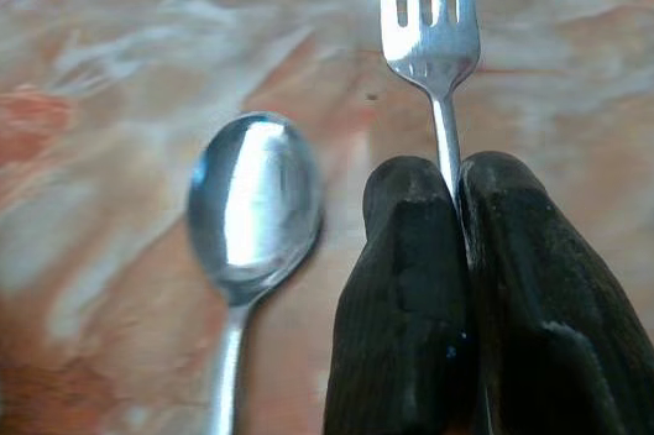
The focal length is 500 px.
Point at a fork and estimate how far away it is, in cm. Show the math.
Location: (427, 31)
Endpoints: (383, 49), (478, 44)
Size in the image = sqrt((478 - 383)^2 + (49 - 44)^2) = 95 px
True size ≈ 2.6 cm
Distance = focal length * true size / size in the image = 500 * 2.6 / 95 = 13.7 cm
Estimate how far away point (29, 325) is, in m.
0.138
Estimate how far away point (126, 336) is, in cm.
13.6
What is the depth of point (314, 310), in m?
0.140
